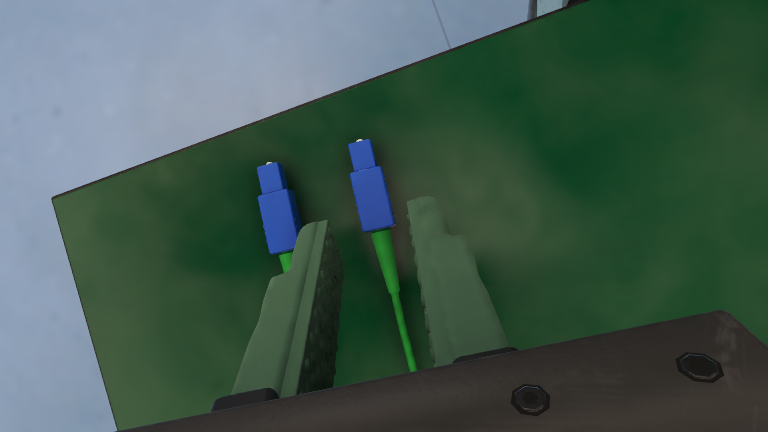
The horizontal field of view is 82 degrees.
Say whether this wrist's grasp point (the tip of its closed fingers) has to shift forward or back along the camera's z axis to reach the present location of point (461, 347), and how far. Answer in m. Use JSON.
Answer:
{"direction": "back", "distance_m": 0.070}

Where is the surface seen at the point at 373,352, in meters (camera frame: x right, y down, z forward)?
(-0.004, 0.055, 0.178)

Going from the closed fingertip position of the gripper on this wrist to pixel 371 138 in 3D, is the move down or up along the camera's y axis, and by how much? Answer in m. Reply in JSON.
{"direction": "up", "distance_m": 0.038}

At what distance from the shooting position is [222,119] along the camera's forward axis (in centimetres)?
102.8

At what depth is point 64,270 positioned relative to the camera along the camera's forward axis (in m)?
1.047

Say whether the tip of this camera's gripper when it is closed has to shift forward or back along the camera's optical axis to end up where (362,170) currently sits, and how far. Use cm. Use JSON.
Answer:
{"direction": "forward", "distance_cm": 1.9}

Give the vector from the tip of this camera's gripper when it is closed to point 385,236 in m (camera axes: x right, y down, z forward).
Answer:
(0.004, 0.002, 0.019)

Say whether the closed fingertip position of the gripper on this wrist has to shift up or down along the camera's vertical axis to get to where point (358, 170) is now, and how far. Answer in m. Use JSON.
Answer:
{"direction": "up", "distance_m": 0.024}

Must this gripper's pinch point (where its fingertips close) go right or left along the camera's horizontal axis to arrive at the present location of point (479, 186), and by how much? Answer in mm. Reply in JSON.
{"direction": "right", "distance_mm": 42}

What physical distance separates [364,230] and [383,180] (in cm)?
2.1

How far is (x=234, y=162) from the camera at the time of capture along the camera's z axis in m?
0.186

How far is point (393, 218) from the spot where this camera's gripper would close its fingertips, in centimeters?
2.0

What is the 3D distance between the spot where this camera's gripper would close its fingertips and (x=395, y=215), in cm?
2.9

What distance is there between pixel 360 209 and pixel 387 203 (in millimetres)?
11

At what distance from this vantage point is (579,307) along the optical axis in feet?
0.562

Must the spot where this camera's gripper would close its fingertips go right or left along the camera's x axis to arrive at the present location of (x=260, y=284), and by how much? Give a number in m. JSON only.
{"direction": "left", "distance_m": 0.048}

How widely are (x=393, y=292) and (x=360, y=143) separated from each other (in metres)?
0.059

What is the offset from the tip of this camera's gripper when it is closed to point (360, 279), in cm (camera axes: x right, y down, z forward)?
(-0.6, 1.9, 2.7)

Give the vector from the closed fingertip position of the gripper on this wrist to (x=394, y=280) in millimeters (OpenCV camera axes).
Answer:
(7, 19, 19)

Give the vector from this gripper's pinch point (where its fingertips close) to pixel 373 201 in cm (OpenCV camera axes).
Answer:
(-0.1, -1.2, 1.8)
